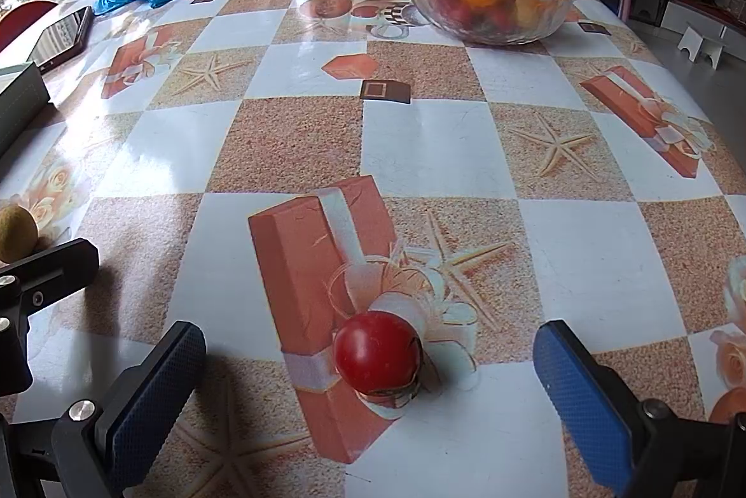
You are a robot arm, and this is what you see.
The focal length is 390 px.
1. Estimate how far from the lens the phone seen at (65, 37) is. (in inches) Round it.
about 11 in
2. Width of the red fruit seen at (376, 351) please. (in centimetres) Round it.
about 2 cm
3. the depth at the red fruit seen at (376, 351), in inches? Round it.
about 4 in
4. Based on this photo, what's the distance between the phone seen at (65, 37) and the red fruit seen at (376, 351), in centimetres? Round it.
about 44 cm
